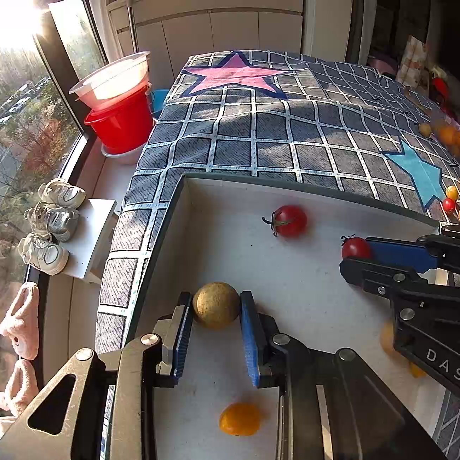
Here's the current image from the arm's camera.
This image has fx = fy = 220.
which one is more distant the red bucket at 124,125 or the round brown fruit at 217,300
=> Comparing how far the red bucket at 124,125 and the round brown fruit at 217,300 are from the camera, the farther is the red bucket.
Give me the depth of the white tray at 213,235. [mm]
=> The depth of the white tray at 213,235 is 152mm.
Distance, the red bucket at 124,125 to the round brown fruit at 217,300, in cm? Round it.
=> The round brown fruit at 217,300 lies at a distance from the red bucket at 124,125 of about 98cm.
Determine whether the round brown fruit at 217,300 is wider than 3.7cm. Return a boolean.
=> False
